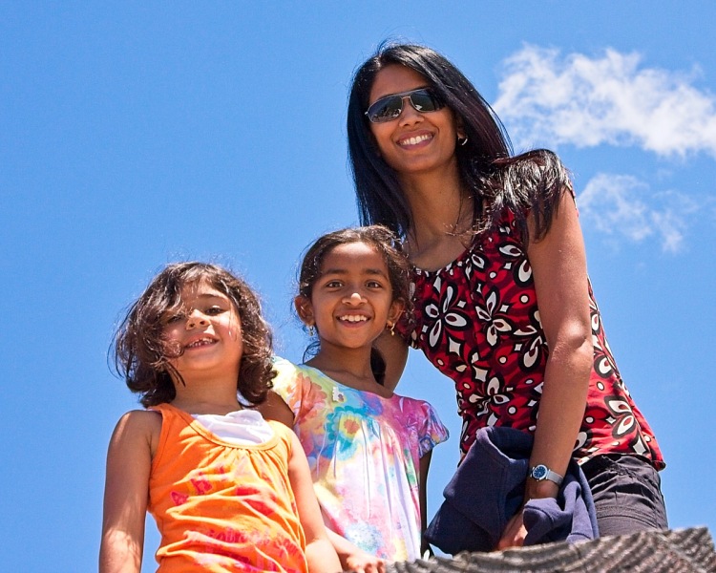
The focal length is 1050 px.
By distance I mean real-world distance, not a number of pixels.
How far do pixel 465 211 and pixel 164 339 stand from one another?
1442 mm

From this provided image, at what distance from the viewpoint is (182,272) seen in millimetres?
3783

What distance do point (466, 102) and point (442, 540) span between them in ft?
6.34

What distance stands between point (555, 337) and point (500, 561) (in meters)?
1.76

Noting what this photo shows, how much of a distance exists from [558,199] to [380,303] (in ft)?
2.62

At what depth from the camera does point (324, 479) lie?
3.65 m

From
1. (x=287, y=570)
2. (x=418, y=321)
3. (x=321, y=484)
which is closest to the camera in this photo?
(x=287, y=570)

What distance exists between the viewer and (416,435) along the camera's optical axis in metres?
4.01

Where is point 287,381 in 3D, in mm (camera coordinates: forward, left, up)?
(3801, 253, -343)

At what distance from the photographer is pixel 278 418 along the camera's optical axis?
12.3 feet

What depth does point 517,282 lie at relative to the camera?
4.01m

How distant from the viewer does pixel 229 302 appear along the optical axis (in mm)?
3770

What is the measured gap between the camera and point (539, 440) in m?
3.59

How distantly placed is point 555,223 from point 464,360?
0.63m

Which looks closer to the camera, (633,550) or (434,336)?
(633,550)

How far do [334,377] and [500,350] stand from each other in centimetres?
64

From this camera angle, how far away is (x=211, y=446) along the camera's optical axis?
10.8 feet

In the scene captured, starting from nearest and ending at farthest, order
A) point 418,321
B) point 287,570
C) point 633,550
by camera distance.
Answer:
point 633,550, point 287,570, point 418,321

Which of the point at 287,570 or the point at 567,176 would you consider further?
the point at 567,176

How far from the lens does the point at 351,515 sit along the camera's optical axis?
358 cm

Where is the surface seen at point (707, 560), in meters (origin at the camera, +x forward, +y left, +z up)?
(2.22, -0.74, -0.58)

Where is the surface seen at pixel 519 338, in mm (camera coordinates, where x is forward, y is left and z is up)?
(3980, -612, -197)
